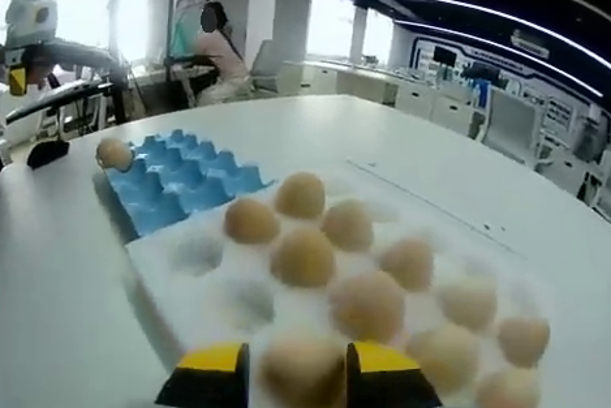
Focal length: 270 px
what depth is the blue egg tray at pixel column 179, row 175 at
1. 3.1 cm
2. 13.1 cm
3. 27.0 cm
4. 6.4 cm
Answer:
3
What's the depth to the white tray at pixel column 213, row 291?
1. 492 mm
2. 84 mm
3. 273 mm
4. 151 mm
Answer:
4
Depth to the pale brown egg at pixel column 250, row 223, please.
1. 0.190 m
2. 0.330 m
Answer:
1
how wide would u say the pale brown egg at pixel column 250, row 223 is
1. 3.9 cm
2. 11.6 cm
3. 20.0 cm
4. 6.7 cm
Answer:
1
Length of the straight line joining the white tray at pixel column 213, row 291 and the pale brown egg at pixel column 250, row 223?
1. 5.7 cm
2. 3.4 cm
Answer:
1
